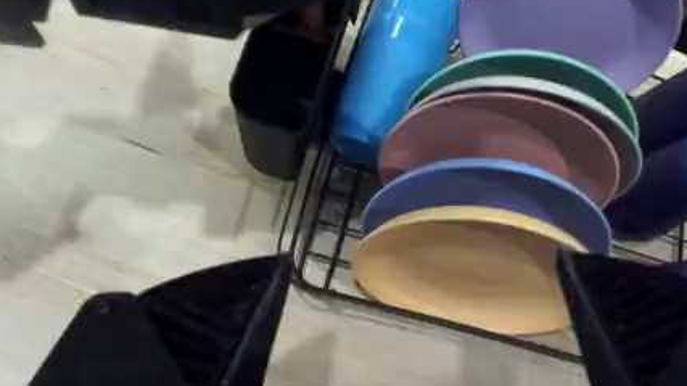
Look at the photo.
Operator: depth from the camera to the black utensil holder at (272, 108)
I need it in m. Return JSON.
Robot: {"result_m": 0.497}
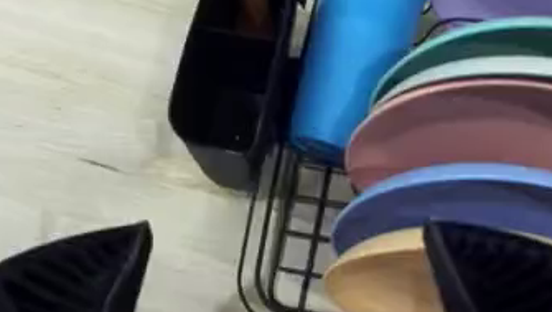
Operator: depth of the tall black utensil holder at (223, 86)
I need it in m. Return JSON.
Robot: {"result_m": 0.445}
